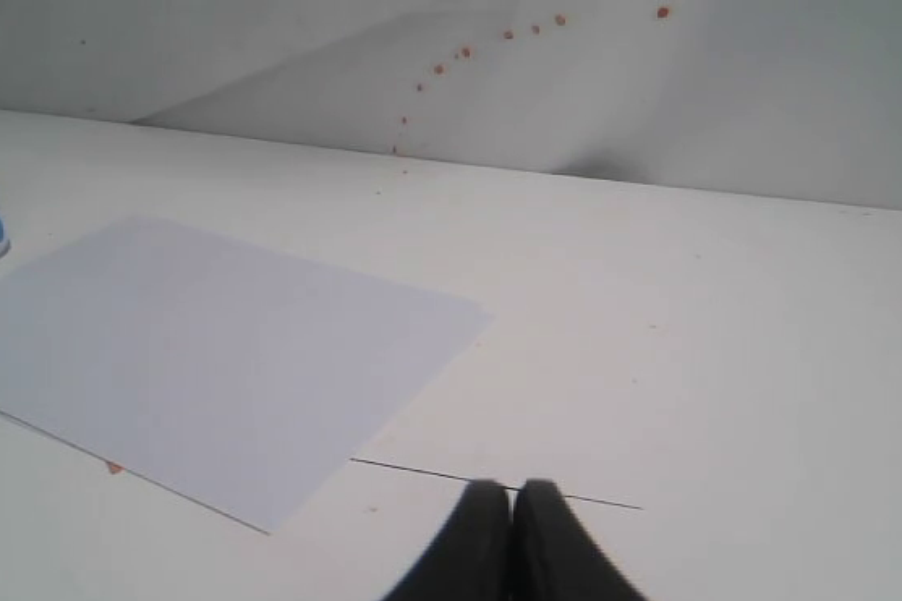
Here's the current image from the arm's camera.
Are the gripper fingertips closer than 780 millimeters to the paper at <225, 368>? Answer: yes
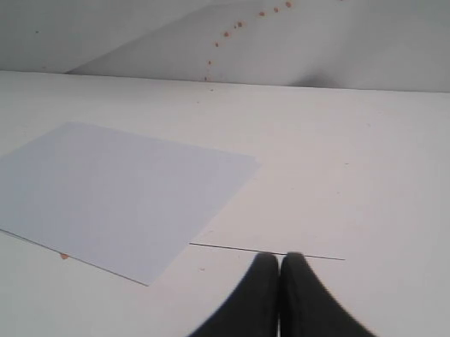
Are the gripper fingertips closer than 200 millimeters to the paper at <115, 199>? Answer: no
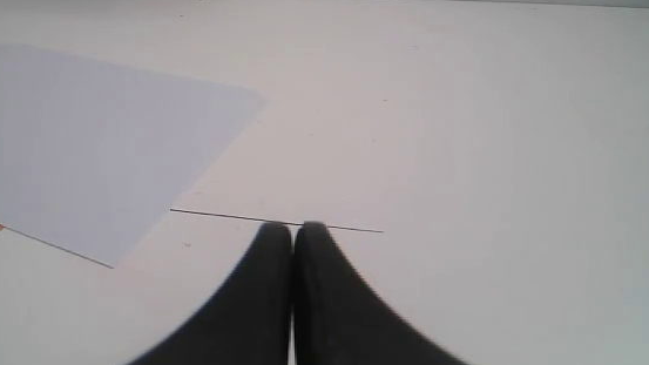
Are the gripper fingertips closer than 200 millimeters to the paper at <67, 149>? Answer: no
